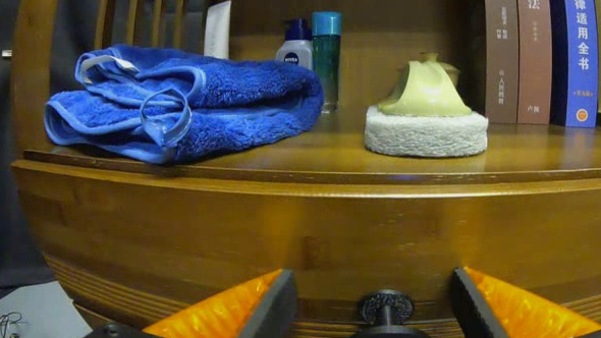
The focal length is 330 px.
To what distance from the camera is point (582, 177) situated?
0.389 feet

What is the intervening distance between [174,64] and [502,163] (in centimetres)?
21.6

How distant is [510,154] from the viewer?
6.26 inches

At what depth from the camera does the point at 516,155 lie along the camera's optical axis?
158 mm

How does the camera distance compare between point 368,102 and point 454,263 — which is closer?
point 454,263

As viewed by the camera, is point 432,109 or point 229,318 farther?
point 432,109

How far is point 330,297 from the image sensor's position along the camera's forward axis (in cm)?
14.1

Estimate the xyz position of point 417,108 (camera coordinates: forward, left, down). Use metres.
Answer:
(0.169, -0.062, -0.037)

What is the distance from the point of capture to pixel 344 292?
139mm

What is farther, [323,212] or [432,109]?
[432,109]

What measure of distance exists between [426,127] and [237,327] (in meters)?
0.137

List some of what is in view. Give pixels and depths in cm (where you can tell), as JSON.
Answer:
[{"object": "wooden cabinet", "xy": [370, 231], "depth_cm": 13.0}, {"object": "pale floor", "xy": [45, 319]}]

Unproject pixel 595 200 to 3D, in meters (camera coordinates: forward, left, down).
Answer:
(0.105, -0.128, 0.020)

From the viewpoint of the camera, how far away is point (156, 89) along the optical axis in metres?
0.200

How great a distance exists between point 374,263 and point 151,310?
0.140 metres

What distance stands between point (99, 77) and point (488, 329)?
0.292 m

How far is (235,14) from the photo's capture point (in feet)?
1.522

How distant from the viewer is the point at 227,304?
0.384 ft
